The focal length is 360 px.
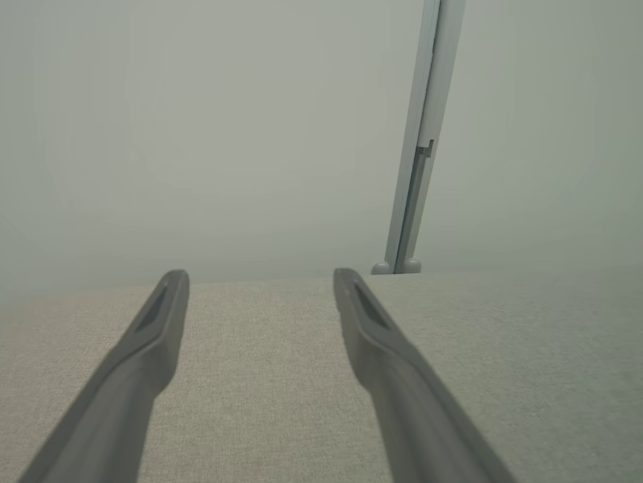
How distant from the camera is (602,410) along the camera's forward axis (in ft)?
1.053

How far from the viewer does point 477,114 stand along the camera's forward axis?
2.520 ft

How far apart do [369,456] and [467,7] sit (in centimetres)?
75.3

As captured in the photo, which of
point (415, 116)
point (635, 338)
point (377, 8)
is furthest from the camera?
point (415, 116)

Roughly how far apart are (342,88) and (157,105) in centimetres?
33.5

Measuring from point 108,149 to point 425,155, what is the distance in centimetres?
61.7

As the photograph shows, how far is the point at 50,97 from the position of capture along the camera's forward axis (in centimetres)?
54.8

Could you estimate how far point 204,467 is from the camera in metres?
0.232

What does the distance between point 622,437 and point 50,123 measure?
83.1 centimetres

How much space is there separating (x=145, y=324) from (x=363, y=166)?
699 mm

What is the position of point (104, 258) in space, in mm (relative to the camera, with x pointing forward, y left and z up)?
(671, 436, -33)

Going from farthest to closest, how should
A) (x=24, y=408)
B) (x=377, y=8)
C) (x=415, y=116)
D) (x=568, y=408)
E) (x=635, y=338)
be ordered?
(x=415, y=116) > (x=377, y=8) > (x=635, y=338) > (x=568, y=408) > (x=24, y=408)

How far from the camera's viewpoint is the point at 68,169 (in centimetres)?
59.6

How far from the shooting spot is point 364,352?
3.34 inches

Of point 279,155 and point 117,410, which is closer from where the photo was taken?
point 117,410

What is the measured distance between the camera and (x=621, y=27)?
76.0 cm

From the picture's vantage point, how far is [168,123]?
0.619 meters

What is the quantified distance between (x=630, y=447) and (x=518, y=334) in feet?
0.437

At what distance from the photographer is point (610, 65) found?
785 mm

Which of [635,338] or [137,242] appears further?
[137,242]

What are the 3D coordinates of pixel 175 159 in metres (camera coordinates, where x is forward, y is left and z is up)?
(0.644, 0.271, 0.154)

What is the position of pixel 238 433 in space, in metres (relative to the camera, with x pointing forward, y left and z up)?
(0.260, 0.061, -0.144)

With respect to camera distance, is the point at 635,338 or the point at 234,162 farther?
the point at 234,162
